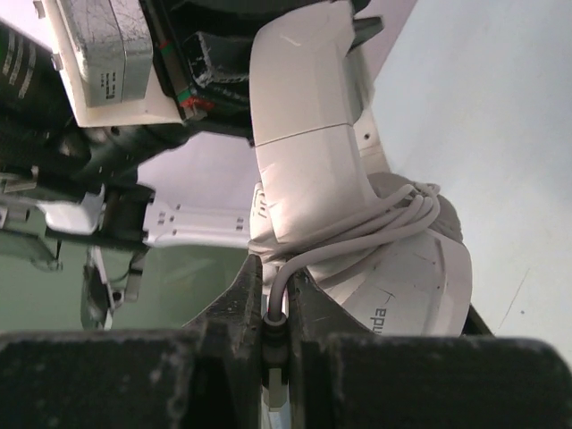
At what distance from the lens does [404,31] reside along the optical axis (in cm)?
60.8

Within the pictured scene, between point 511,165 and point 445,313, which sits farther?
point 511,165

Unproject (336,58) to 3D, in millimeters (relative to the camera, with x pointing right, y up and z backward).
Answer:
(21, 64, -159)

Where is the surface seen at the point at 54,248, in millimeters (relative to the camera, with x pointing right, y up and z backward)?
(-489, -71, -797)

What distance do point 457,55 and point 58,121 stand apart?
0.48 metres

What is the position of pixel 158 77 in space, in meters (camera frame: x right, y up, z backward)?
(-0.057, 0.061, -0.168)

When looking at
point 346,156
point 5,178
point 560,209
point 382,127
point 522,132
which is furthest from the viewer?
point 382,127

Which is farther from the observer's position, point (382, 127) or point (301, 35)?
point (382, 127)

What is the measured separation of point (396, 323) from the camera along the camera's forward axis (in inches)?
6.24

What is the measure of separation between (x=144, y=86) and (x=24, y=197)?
0.19 metres

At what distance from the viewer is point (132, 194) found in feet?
1.66

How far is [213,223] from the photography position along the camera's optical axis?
50.0 centimetres

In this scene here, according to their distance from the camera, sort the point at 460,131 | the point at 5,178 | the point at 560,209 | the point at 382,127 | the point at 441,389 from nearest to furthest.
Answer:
the point at 441,389
the point at 5,178
the point at 560,209
the point at 460,131
the point at 382,127

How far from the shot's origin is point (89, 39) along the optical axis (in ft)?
0.38

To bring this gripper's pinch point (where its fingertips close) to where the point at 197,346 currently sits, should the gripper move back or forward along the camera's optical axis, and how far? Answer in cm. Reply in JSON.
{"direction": "back", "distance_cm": 11.5}

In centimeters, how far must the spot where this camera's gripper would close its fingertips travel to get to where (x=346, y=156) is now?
5.0

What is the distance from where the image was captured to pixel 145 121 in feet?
0.54

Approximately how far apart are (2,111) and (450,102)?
475mm

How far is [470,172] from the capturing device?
449mm

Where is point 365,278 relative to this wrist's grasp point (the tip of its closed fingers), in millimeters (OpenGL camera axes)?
(37, -8, -9)

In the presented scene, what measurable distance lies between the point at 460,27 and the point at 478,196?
0.23 m

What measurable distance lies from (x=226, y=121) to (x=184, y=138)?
0.126 feet

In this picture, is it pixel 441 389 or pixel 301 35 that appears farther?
pixel 301 35

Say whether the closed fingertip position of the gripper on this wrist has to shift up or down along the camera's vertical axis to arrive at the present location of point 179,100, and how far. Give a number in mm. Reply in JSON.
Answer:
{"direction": "up", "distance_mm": 69}

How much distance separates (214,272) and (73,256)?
0.61m

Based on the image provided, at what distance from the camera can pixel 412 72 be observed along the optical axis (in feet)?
1.88

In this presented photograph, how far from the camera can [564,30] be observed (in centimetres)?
37.5
